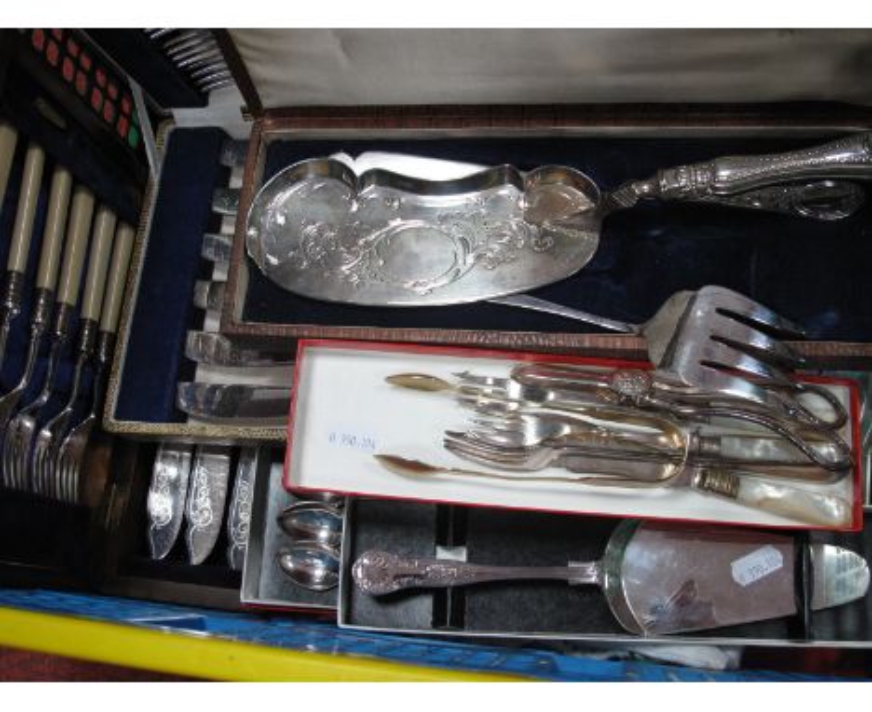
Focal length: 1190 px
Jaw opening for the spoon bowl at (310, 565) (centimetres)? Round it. 2 cm.
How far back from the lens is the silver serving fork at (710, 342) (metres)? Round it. 0.45 m.
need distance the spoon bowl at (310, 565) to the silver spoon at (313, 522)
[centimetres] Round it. 2 cm.
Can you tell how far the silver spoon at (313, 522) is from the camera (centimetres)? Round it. 55 cm.
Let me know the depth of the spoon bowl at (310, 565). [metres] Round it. 0.54 m.
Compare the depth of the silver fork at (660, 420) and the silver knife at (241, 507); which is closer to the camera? The silver fork.
